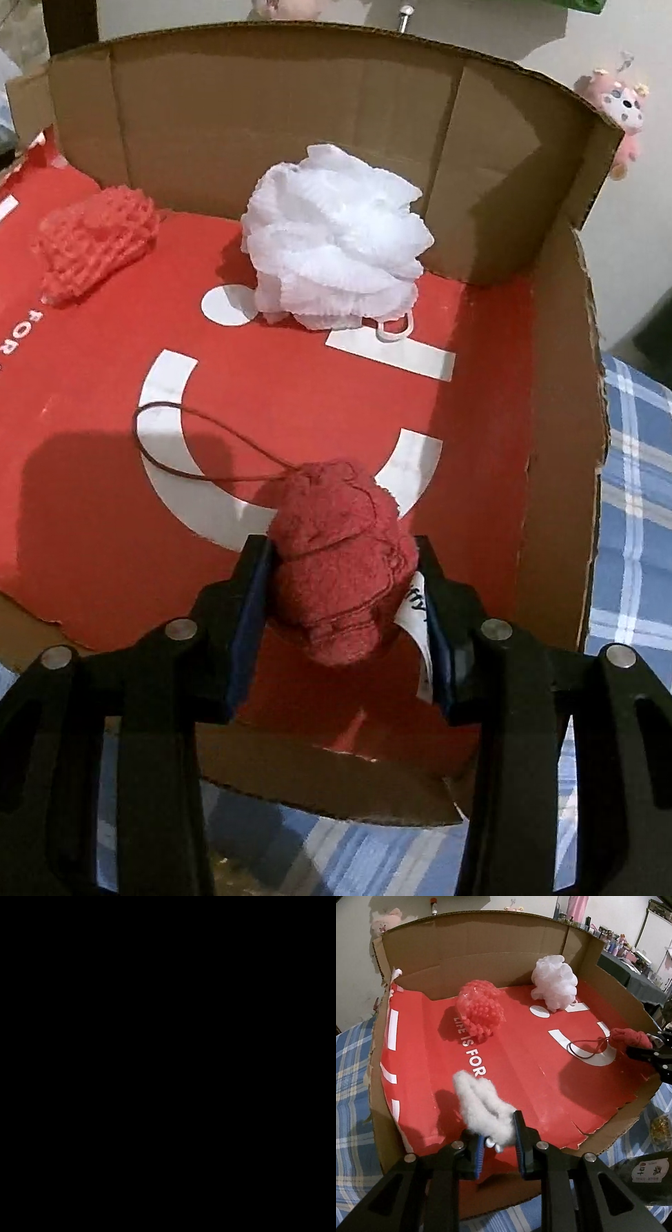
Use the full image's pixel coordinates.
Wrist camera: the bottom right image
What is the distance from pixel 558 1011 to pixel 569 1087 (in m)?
0.139

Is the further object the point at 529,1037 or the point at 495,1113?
the point at 529,1037

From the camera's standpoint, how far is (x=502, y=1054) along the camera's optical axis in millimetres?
176

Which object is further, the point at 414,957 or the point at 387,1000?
the point at 414,957

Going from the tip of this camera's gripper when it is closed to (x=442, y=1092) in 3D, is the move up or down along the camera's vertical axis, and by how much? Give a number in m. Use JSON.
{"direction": "up", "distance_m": 0.019}

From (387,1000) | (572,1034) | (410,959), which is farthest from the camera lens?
(572,1034)

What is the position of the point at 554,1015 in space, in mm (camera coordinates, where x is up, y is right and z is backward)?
(77, 78, -231)

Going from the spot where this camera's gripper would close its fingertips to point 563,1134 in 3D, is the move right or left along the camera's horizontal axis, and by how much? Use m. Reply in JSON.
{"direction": "right", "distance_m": 0.059}

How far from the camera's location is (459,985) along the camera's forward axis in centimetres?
21.8

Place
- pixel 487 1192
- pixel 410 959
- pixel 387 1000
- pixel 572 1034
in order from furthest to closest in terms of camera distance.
pixel 572 1034 → pixel 410 959 → pixel 387 1000 → pixel 487 1192

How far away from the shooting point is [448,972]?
0.192 m

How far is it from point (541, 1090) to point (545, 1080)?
0.044 ft

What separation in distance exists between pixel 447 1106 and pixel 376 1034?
0.088m

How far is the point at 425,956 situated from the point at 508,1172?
0.844 feet

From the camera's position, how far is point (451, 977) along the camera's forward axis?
201 mm

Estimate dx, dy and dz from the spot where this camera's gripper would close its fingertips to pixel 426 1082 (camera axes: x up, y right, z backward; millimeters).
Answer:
(28, -67, -4)

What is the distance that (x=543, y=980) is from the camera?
0.662ft

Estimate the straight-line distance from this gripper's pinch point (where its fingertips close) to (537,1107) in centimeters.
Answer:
4.0

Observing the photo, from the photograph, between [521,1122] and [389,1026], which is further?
[389,1026]

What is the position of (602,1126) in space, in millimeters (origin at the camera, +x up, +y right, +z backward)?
(-61, 100, -127)

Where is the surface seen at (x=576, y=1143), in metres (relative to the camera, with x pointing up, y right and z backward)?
(-0.067, 0.063, -0.114)

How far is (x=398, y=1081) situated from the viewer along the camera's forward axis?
0.371 feet

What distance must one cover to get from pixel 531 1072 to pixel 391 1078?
136mm

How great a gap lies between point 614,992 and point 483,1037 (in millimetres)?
258

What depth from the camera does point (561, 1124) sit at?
137 mm

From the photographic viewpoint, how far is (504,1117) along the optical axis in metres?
0.098

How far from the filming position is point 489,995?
6.33 inches
